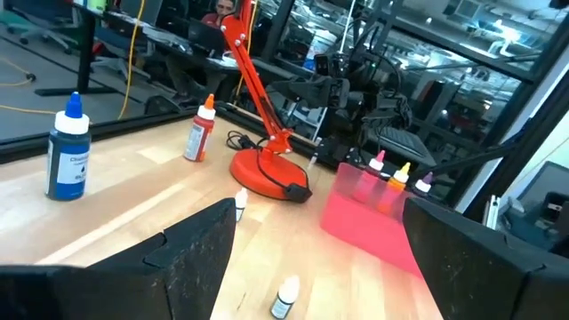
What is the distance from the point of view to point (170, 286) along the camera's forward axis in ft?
0.206

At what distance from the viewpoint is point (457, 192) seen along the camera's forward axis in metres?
3.350

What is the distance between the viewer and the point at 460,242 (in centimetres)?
7.3

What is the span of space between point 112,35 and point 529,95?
435.6cm

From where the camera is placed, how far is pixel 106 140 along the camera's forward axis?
455 mm

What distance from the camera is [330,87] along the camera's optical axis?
0.542 meters

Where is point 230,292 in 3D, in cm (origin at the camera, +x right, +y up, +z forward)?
(-5.7, -13.2, 29.0)

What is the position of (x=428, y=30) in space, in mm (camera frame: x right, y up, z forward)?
(1601, 1495, 3220)

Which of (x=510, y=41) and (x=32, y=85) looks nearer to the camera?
(x=32, y=85)

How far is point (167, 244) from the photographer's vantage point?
6.8 centimetres

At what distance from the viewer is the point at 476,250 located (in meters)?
0.067

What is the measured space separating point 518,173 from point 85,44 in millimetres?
3019

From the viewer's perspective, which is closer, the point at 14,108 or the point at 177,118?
the point at 177,118

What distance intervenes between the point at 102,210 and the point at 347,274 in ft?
1.025

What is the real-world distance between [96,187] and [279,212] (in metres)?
0.254

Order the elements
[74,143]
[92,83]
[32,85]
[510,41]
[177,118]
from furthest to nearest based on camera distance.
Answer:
[510,41] → [92,83] → [32,85] → [177,118] → [74,143]

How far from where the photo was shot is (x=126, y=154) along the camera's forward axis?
44.4cm
